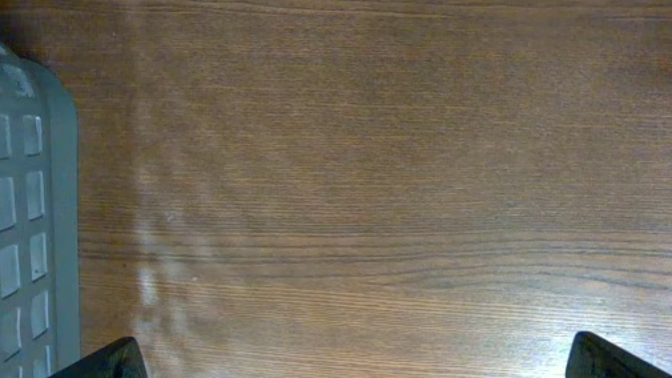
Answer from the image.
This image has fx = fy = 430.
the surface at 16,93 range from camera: 247 millimeters
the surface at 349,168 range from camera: 280 millimeters
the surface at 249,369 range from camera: 311 millimeters
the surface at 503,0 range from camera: 253 millimeters
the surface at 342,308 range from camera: 295 millimeters
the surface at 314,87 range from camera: 276 millimeters
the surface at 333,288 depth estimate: 294 millimeters
